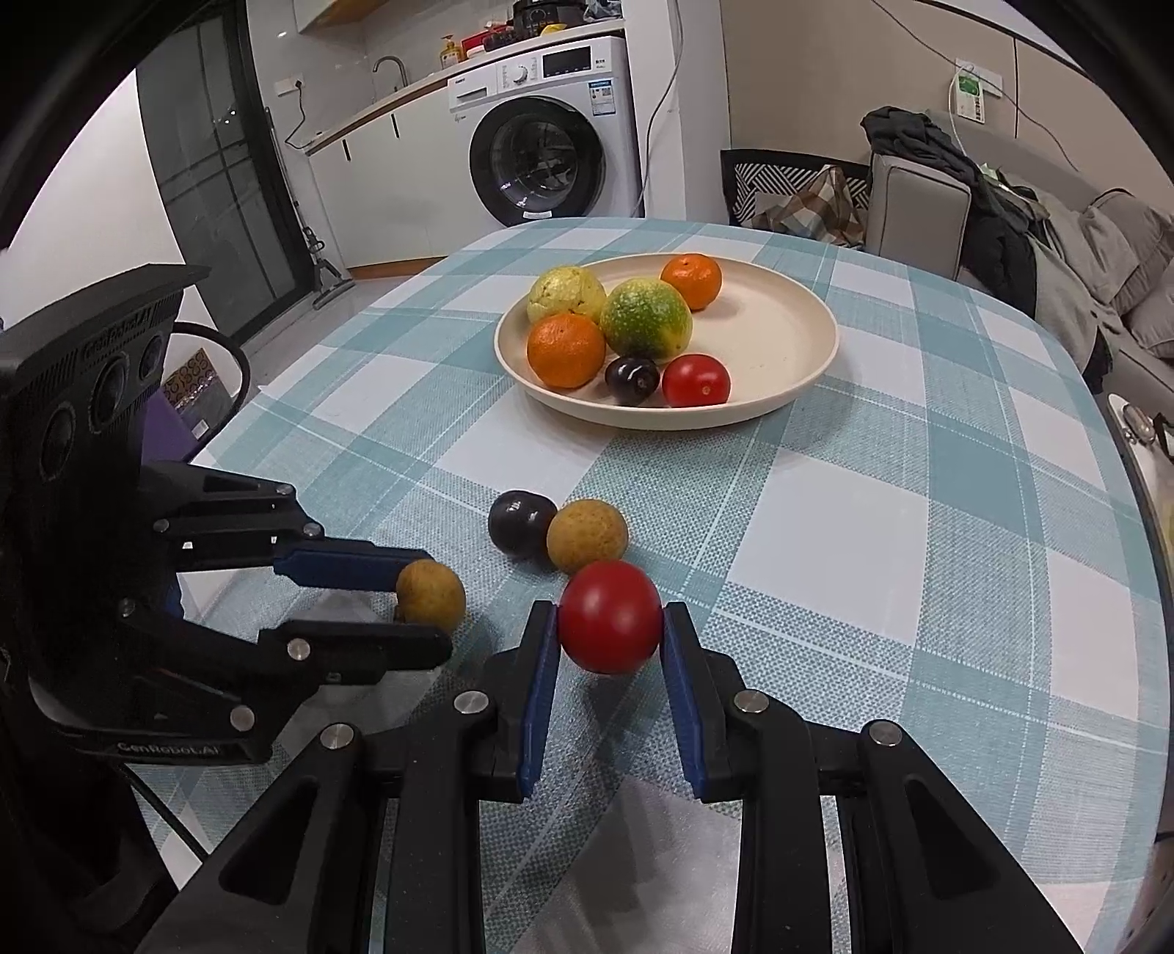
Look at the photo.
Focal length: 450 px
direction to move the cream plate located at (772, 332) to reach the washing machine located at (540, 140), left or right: left
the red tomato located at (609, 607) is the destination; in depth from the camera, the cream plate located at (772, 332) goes closer
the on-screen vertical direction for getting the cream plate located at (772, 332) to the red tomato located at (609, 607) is down
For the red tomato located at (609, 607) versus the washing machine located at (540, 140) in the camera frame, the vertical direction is down.
